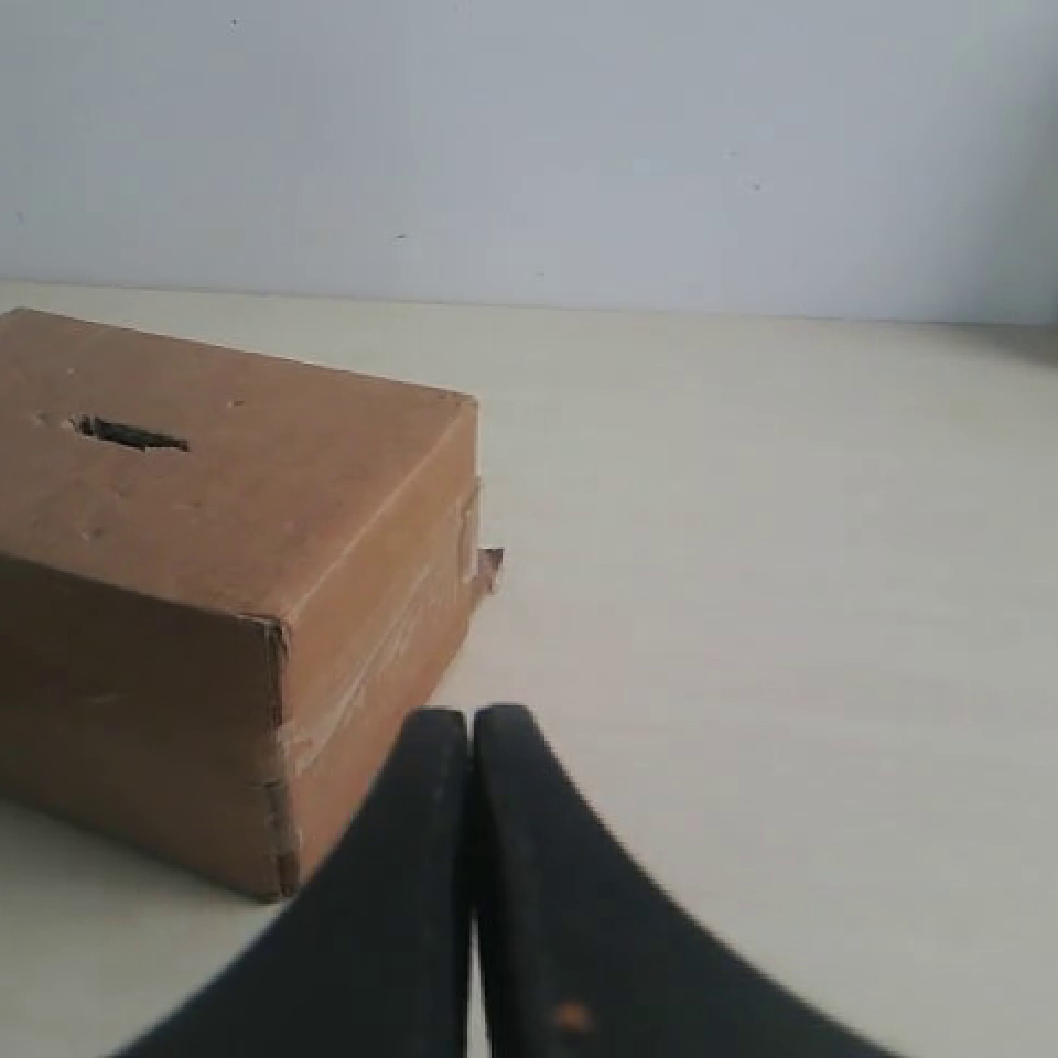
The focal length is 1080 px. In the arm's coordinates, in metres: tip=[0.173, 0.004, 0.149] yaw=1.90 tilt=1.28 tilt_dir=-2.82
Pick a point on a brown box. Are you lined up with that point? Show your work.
Brown box: pixel (139, 583)
Where the gripper would land, going straight down: below the image
Error right in the image ≈ -0.078 m
Error up in the image ≈ 0.136 m
Image right, in the arm's axes = (cos(yaw), sin(yaw)) = (cos(1.90), sin(1.90)) = (-0.323, 0.946)
Image up, in the arm's axes = (-sin(yaw), cos(yaw)) = (-0.946, -0.323)
Move = error right × image right + error up × image up = -0.078 × (-0.323, 0.946) + 0.136 × (-0.946, -0.323) = (-0.103, -0.118) m
Target = tip + move = (0.173, 0.004) + (-0.103, -0.118) = (0.070, -0.114) m
Distance to move = √((-0.103)² + (-0.118)²) = 0.157 m
Lined up (within 0.02 m)? 0.157 ≥ 0.02, so no
